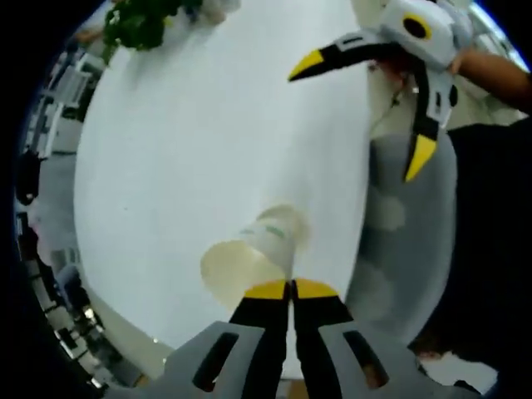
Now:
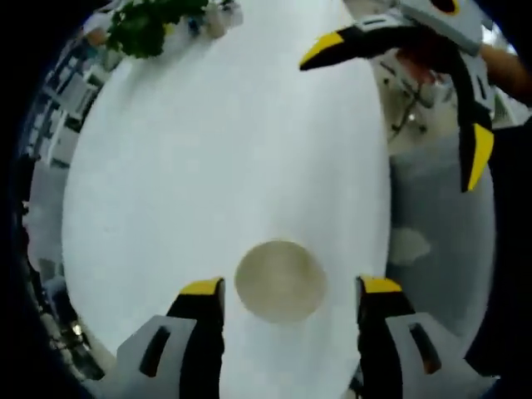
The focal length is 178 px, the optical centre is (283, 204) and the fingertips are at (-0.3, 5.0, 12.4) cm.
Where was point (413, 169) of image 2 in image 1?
[387, 153]
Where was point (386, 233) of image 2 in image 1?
[363, 200]
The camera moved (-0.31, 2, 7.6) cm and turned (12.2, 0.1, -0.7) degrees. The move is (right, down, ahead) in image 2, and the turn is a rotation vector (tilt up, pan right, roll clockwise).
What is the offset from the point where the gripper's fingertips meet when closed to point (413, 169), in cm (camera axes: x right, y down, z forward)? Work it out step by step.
In image 1: (387, 153)
Lens distortion: too large to triangulate
Depth: about 22.8 cm
Right of the camera: about 21.1 cm
Down from the camera: about -5.6 cm
From the fingertips = (right, down, depth) - fingertips = (21.1, -5.6, 22.8) - (-0.3, 5.0, 12.4) = (21.4, -10.6, 10.4) cm
If I closed now, would that point be between the fingertips? no
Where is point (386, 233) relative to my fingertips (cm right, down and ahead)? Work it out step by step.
In image 1: (363, 200)
Lens distortion: too large to triangulate
Depth: about 23.9 cm
Right of the camera: about 16.0 cm
Down from the camera: about 4.4 cm
From the fingertips = (right, down, depth) - fingertips = (16.0, 4.4, 23.9) - (-0.3, 5.0, 12.4) = (16.3, -0.6, 11.5) cm
If I closed now, would that point be between the fingertips? no
